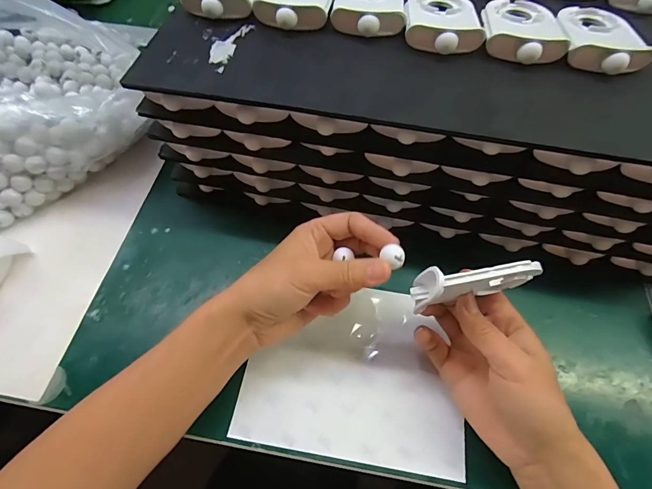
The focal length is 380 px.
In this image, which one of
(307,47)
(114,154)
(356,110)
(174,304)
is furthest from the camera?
(114,154)

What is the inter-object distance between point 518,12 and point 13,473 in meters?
0.487

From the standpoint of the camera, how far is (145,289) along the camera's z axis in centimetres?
33.6

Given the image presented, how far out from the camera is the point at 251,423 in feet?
0.931

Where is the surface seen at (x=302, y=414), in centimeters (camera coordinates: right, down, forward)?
(-1.8, 12.9, 28.6)

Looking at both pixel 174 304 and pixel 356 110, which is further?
pixel 174 304

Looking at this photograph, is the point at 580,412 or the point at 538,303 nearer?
the point at 580,412

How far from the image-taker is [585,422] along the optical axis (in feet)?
0.938

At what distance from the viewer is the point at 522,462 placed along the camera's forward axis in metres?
0.237

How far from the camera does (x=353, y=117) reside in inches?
10.18

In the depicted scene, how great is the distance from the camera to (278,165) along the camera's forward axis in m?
0.330

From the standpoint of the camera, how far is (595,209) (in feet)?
0.959

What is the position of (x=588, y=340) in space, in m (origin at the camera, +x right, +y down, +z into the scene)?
(0.224, 0.082, 0.317)

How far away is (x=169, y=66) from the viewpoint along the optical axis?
283mm

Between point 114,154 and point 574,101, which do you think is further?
point 114,154

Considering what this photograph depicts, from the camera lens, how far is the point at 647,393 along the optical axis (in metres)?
0.296

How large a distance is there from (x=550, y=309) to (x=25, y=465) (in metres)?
0.406

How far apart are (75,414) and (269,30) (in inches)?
12.32

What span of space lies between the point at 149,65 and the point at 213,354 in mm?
217

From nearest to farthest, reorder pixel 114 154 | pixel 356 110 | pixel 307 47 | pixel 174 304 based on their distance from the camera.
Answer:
pixel 356 110
pixel 307 47
pixel 174 304
pixel 114 154

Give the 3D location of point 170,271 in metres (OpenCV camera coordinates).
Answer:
(-0.143, 0.025, 0.346)

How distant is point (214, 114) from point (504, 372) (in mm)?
277

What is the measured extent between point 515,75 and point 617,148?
3.52 inches
